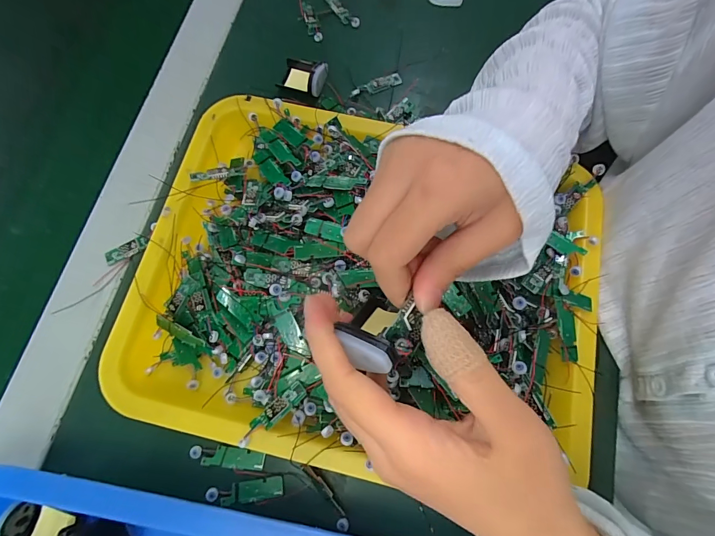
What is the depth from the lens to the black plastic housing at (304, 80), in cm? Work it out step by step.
Edge pixels: (286, 71), (325, 81)
Physical size across the line of sight ≈ 3.8 cm
Apparent size = √((325 − 286)² + (81 − 71)²) = 40 px
Focal length ≈ 360 px
Distance = focal length × physical size / apparent size = 360 × 3.8 / 40 = 34.2 cm
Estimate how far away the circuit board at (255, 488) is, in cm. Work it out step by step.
Edge pixels: (220, 498), (284, 487)
Physical size across the line of sight ≈ 4.5 cm
Apparent size = √((284 − 220)² + (498 − 487)²) = 65 px
Distance = focal length × physical size / apparent size = 360 × 4.5 / 65 = 24.9 cm
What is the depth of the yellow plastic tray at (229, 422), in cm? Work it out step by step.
Edge pixels: (123, 299), (594, 423)
Physical size across the line of sight ≈ 36.0 cm
Apparent size = √((594 − 123)² + (423 − 299)²) = 487 px
Distance = focal length × physical size / apparent size = 360 × 36.0 / 487 = 26.6 cm
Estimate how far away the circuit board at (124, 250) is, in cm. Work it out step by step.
Edge pixels: (106, 262), (148, 239)
Physical size across the line of sight ≈ 3.9 cm
Apparent size = √((148 − 106)² + (262 − 239)²) = 48 px
Distance = focal length × physical size / apparent size = 360 × 3.9 / 48 = 29.2 cm
